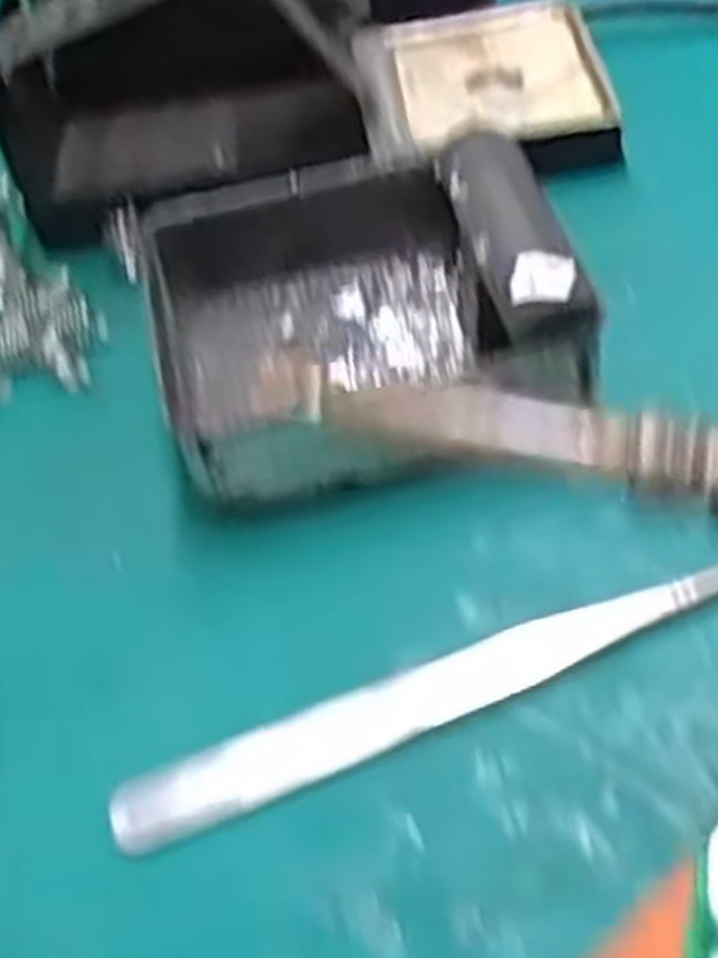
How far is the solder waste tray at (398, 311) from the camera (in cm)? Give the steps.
Edges: (158, 379), (591, 280)
Physical span ≈ 10.0 cm
Apparent span = √((591 − 158)² + (379 − 280)²) = 444 px
Focal length ≈ 1240 px
Depth = focal length × physical span ÷ apparent span = 1240 × 10.0 ÷ 444 = 27.9 cm
